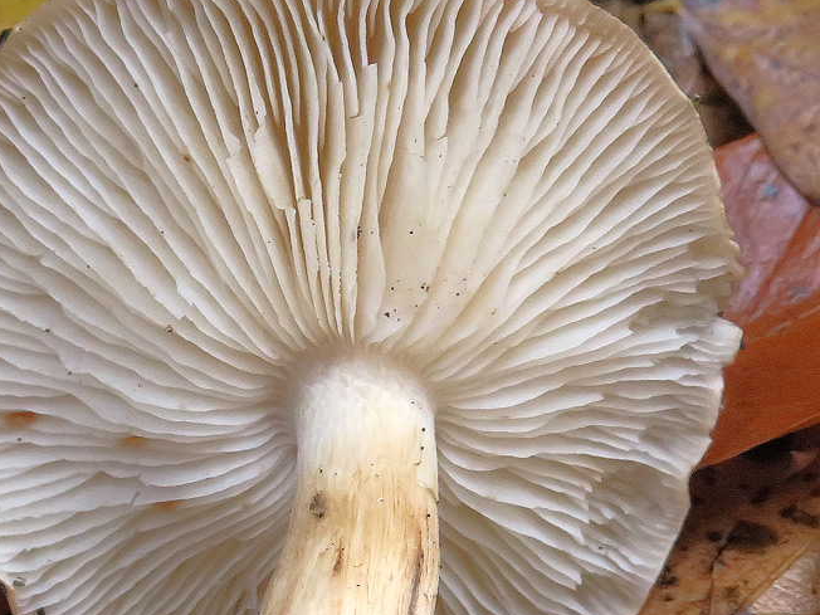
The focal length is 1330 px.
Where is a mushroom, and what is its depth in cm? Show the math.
Pixel: (313, 338)
Edges: (11, 603), (640, 49)
Size in the image = √((640 - 11)² + (603 - 49)²) = 838 px
Physical size ≈ 6.8 cm
Depth = focal length · physical size / size in the image = 1330 · 6.8 / 838 = 10.8 cm
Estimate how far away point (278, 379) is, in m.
0.115
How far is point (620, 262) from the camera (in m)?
0.110
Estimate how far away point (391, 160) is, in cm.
10.3
